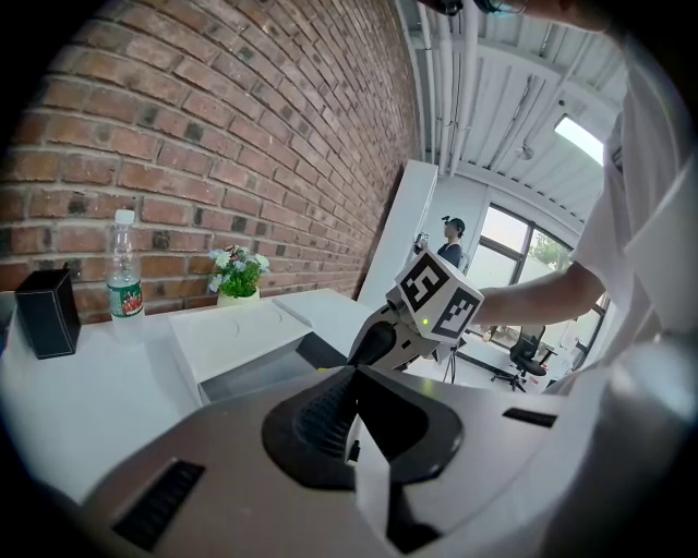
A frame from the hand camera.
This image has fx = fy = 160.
Checking: how far is the surface at <311, 275> from my camera right now?
30.1in
Let me check the distance from the surface at <230, 284> to the box at <236, 338>.
5.6in
Nearer to camera: the surface at <293, 325>, or the box at <236, 338>?
The box at <236, 338>
Quick check: how far is the surface at <446, 157> from the surface at <390, 225>?
58.4in
